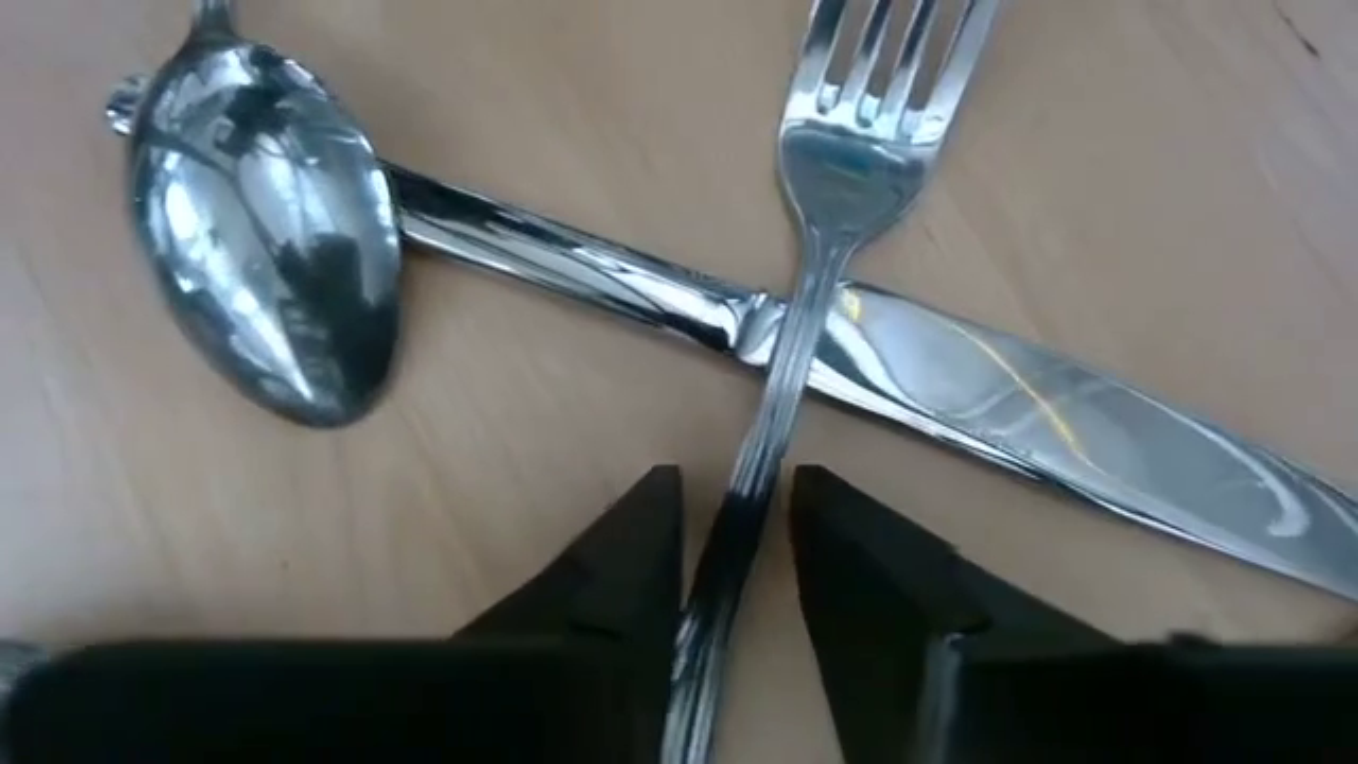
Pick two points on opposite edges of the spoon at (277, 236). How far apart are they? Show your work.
Physical span ≈ 5.6 cm
Edges: (144, 85), (392, 368)
Apparent span = √((392 - 144)² + (368 - 85)²) = 376 px
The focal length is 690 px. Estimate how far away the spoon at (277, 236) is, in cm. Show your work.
Depth = focal length × physical span / apparent span = 690 × 5.6 / 376 = 10.3 cm
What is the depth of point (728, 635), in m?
0.10
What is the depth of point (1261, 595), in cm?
9.9
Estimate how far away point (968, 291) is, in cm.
10.3
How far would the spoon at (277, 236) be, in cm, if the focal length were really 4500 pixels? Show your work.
Depth = focal length × physical span / apparent span = 4500 × 5.6 / 376 = 67.0 cm
